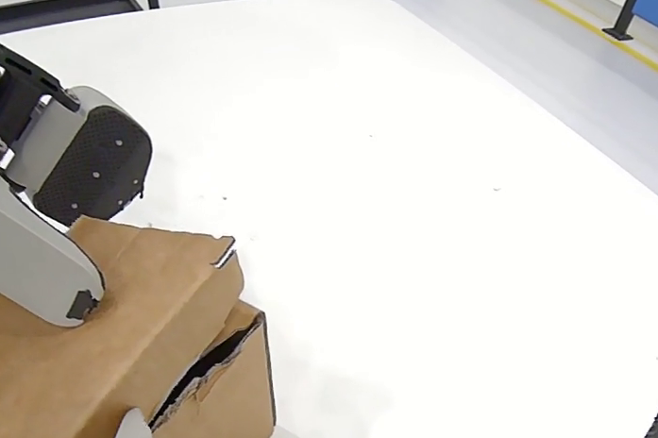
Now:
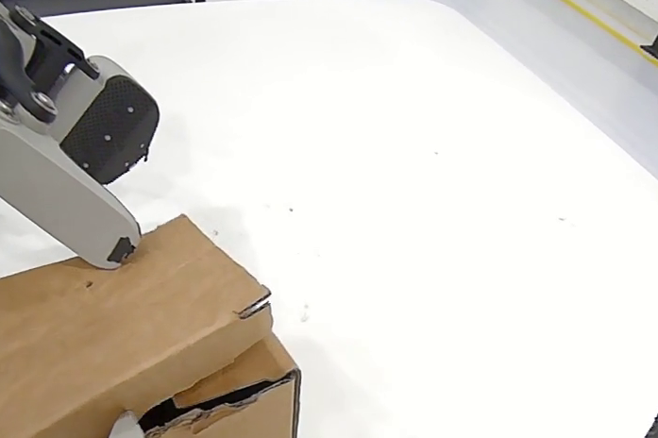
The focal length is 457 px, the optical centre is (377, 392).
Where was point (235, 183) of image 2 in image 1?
[168, 178]
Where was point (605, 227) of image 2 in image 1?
[543, 195]
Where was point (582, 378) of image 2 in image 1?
[519, 338]
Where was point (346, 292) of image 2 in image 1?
[279, 272]
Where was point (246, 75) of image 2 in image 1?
[182, 76]
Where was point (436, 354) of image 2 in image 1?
[369, 325]
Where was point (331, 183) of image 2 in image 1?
[265, 171]
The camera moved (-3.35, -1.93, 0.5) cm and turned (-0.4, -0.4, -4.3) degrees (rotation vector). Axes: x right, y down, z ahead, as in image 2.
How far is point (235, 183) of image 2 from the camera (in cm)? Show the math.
In image 1: (168, 178)
Lens distortion: small
With the camera's turn undone = (168, 178) rotated by (0.4, 0.4, 4.3) degrees = (188, 160)
Parallax in x = 188 - 235 = -47 px
Pixels from centre = 188 - 377 = -189 px
Depth = (focal length * move right - pixels from centre * move ahead) / parallax = (457 * (-3.35) - (-189) * 0.5) / (-47) = (-1530.95 - (-94.5)) / (-47) = -1436.45 / (-47) = 30.6 cm
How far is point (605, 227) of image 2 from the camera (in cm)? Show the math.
In image 1: (543, 195)
Lens distortion: too large to triangulate
Depth ~ 34.0 cm
